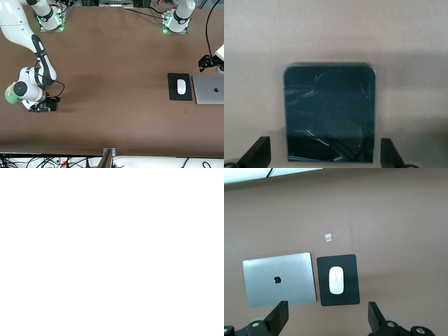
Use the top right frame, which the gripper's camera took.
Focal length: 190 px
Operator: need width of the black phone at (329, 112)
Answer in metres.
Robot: 0.07 m
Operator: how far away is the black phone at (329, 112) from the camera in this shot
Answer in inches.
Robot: 6 in
